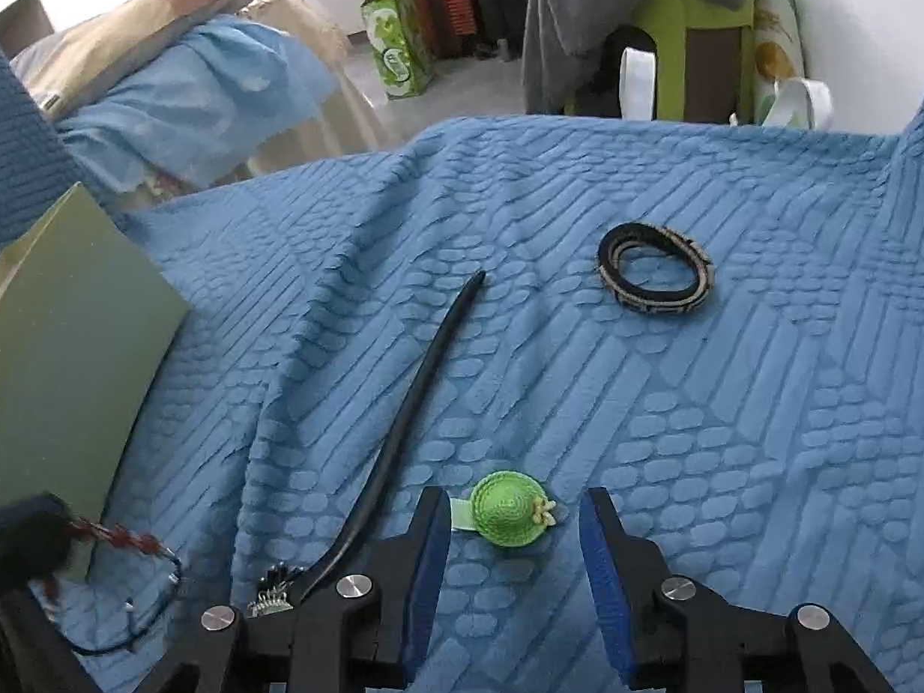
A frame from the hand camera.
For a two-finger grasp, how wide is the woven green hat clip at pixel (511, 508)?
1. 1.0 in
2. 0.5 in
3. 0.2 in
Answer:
1.
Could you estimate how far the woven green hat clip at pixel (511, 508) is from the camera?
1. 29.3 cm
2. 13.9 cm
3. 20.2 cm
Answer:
2.
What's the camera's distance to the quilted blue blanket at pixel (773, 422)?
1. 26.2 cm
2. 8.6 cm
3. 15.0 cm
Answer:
3.
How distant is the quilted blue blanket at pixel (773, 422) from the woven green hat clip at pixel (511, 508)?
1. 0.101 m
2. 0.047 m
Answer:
1.
